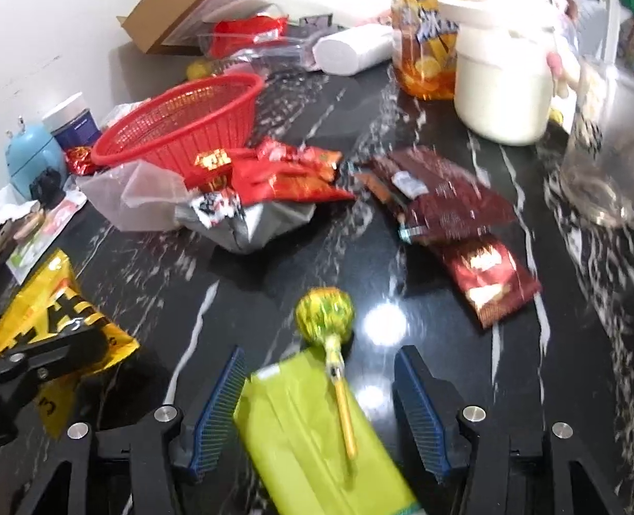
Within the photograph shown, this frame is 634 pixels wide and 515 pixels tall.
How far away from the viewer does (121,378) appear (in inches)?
5.69

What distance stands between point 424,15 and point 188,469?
0.376 metres

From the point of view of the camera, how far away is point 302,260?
0.183 meters

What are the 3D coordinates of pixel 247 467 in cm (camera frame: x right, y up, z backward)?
(-3.0, -8.8, -11.0)

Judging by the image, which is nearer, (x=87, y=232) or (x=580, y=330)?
(x=580, y=330)

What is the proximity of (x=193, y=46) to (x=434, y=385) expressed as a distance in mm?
692

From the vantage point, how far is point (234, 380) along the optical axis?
108 mm

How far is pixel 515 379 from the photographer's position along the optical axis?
0.117m

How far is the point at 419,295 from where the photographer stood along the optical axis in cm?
15.6

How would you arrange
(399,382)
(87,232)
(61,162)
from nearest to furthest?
(399,382) < (87,232) < (61,162)

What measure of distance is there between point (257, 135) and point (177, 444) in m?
0.296

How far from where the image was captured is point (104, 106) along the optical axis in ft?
1.425

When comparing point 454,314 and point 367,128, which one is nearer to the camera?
point 454,314

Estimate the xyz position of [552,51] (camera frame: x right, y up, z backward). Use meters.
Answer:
(0.186, 0.166, -0.159)

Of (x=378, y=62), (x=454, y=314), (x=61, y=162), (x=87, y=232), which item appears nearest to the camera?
(x=454, y=314)

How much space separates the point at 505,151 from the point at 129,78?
641mm

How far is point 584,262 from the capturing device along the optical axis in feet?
0.490

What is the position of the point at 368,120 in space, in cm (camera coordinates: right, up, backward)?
(5.1, 13.7, -29.5)

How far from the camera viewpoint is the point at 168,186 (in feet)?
0.605

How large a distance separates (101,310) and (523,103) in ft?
1.176

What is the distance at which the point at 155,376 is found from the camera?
144mm

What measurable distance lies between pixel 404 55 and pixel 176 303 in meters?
0.332
